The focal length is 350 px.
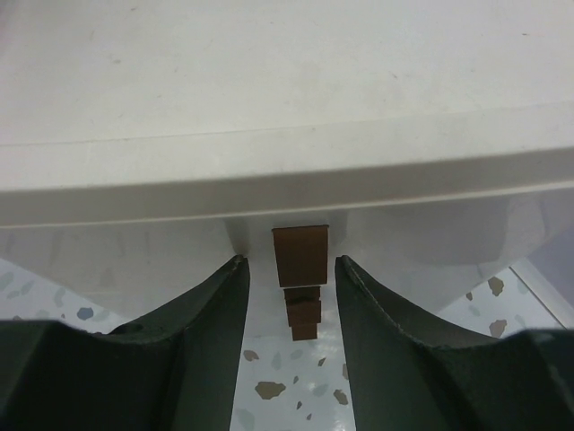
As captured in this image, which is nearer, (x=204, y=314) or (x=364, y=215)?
(x=204, y=314)

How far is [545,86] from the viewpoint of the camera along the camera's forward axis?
121 millimetres

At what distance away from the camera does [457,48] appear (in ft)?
0.432

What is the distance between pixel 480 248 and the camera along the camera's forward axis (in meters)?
0.160

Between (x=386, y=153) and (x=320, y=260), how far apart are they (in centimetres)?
5.5

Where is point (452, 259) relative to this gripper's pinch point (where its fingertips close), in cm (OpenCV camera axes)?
(7.9, 0.1, 2.3)

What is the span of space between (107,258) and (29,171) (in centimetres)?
5.2

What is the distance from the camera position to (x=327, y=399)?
0.293m

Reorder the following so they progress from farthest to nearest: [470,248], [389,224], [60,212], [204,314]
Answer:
[470,248] → [389,224] → [60,212] → [204,314]

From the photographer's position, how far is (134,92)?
125mm

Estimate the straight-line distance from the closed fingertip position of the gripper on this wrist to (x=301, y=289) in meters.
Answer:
0.029

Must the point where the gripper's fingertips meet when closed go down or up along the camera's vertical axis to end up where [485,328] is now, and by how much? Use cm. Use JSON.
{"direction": "down", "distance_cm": 7.9}

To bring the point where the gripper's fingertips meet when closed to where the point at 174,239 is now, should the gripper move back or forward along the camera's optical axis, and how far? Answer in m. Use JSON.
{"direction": "back", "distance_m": 0.022}

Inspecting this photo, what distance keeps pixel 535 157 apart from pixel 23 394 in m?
0.121

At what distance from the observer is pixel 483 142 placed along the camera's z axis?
0.100 metres

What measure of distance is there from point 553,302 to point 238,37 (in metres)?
0.359

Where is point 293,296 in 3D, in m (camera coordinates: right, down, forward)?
(0.000, 0.039, 0.181)

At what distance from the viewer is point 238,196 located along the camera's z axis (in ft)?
0.342

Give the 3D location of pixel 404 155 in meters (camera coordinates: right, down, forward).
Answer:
(0.031, -0.018, 0.099)

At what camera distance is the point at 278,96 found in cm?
12.2

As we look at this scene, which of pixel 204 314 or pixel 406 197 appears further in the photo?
pixel 406 197

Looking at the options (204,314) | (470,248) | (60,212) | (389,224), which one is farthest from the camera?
(470,248)

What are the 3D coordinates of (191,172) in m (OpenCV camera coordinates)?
(-0.028, -0.013, 0.098)

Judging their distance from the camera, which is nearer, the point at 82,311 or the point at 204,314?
the point at 204,314

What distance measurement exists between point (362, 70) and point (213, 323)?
0.326 ft

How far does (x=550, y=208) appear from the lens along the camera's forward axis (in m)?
0.126

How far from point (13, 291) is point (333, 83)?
14.98 inches
